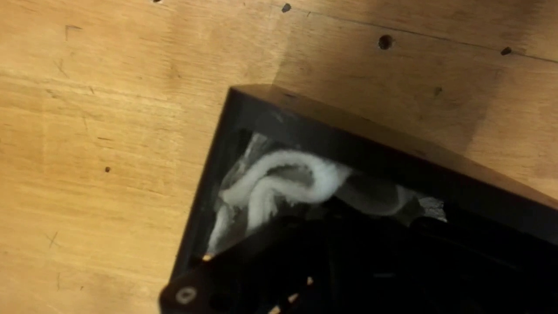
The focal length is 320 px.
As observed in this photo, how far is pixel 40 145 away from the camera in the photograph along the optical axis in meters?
0.251

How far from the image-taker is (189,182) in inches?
9.76

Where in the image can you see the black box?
(392, 161)

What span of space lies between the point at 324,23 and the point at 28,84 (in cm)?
22.3

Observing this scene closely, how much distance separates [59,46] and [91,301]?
21.2 cm

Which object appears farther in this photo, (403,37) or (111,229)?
(111,229)

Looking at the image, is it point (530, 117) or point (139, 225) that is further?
point (139, 225)

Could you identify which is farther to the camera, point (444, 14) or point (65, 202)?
point (65, 202)

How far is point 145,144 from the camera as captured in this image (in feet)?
0.800

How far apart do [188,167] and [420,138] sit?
171mm

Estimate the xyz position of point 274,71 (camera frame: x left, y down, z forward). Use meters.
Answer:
(0.004, -0.061, 0.223)

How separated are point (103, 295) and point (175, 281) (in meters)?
0.240

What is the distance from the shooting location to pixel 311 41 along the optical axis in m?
0.216

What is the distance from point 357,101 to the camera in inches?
8.77

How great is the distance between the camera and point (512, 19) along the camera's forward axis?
0.203 m

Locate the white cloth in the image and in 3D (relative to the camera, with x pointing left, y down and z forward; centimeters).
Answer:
(323, 179), at (-1.8, 0.9, 13.6)

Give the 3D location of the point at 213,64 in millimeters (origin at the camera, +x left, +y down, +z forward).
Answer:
(47, -67, 225)

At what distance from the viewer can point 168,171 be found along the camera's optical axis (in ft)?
0.811

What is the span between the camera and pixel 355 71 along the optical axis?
0.218 metres
